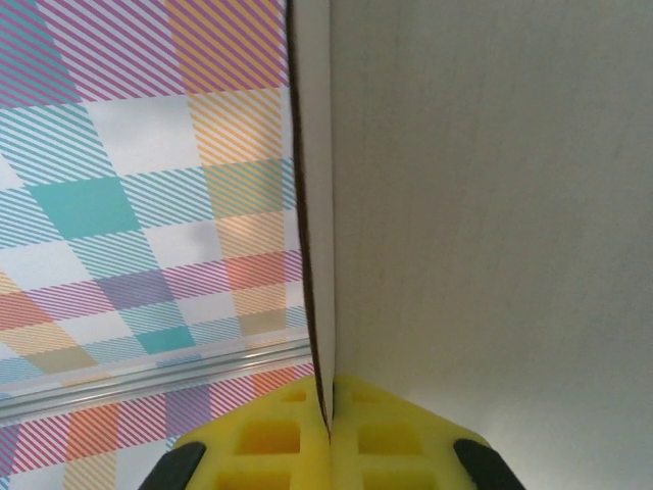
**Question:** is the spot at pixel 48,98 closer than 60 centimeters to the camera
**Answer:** Yes

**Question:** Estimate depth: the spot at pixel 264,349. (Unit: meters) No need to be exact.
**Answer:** 0.84 meters

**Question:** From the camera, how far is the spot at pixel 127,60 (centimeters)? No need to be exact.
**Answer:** 33 centimeters

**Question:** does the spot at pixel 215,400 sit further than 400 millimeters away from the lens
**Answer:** Yes

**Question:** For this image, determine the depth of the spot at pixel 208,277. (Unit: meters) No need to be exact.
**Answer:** 0.60 meters

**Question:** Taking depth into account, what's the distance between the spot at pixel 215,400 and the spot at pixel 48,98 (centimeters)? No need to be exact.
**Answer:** 64 centimeters

